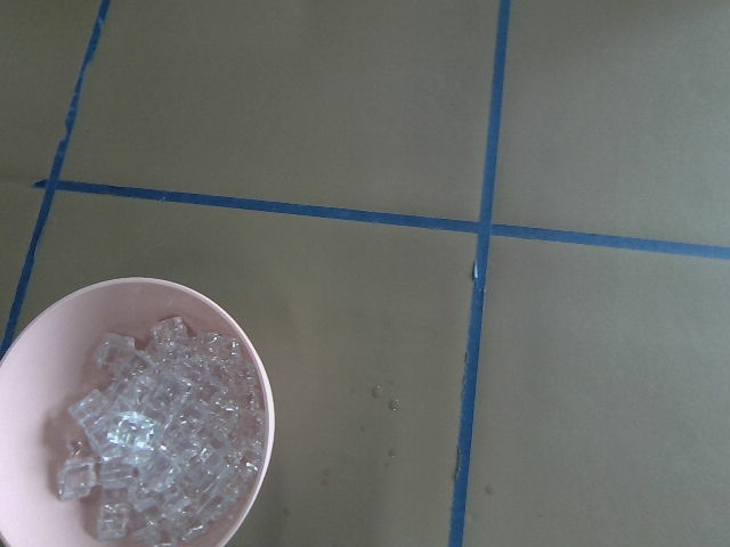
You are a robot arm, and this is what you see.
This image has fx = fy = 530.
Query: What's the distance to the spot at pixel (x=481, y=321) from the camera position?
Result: I'd say 43 cm.
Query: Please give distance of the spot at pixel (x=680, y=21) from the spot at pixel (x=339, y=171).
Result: Roughly 34 cm in a straight line.
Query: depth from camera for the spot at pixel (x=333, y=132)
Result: I'd estimate 48 cm.
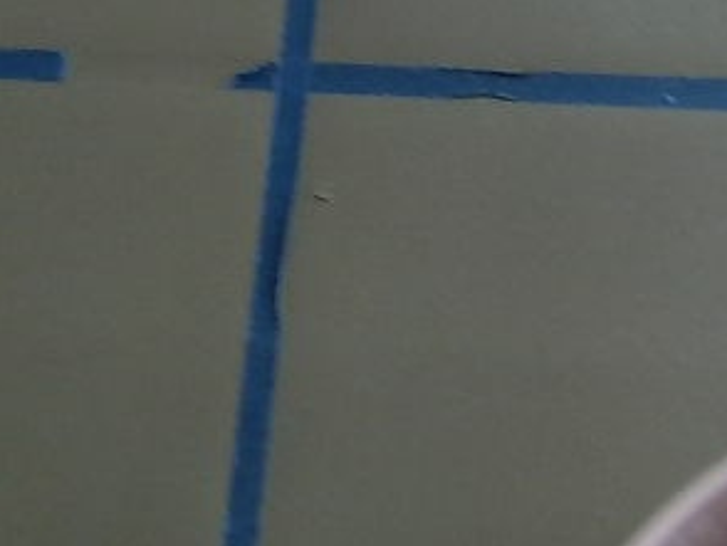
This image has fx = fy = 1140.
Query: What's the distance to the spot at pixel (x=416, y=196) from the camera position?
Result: I'd say 34 cm.
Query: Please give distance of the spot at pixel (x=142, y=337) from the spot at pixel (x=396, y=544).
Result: Roughly 10 cm in a straight line.
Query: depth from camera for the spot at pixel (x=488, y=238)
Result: I'd estimate 33 cm.
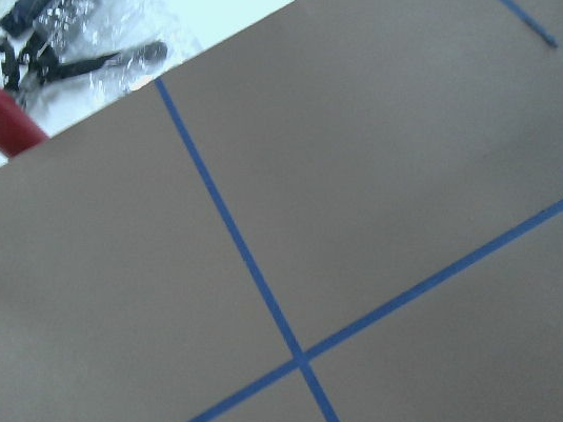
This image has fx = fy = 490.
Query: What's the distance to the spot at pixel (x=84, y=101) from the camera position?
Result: I'd say 73 cm.
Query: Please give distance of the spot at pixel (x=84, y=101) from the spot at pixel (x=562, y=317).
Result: Roughly 67 cm in a straight line.
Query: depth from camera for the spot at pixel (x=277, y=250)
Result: I'd estimate 47 cm.
